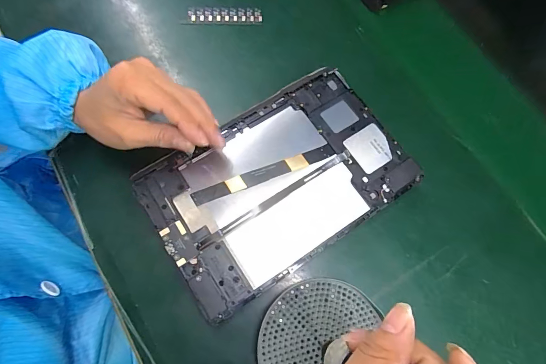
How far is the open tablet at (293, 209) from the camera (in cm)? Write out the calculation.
Edges: (168, 255), (375, 116)
Real size ≈ 24.0 cm
Size in the image = √((375 − 168)² + (255 − 116)²) = 249 px
Focal length ≈ 310 px
Depth = focal length × real size / size in the image = 310 × 24.0 / 249 = 29.9 cm
